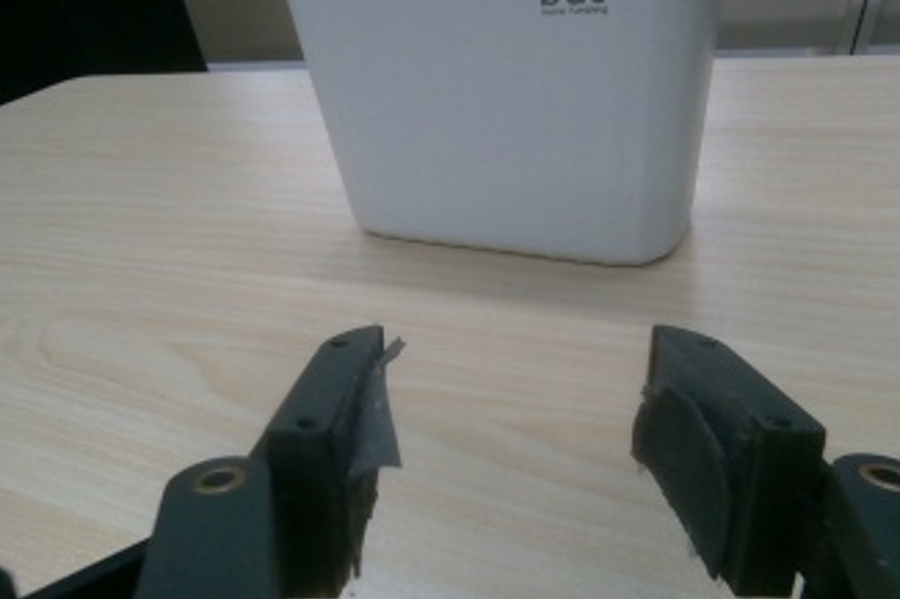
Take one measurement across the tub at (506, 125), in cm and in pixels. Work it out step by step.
Actual size ≈ 14.0 cm
Edge pixels: (329, 132), (702, 132)
Size in pixels = 702 − 329 = 373 px
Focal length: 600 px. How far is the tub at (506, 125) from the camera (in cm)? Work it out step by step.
Depth = focal length × actual size ÷ size in pixels = 600 × 14.0 ÷ 373 = 22.5 cm
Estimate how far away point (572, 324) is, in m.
0.21
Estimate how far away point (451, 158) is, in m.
0.23
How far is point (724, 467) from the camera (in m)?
0.07
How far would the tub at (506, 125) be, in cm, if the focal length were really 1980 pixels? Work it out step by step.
Depth = focal length × actual size ÷ size in pixels = 1980 × 14.0 ÷ 373 = 74.3 cm
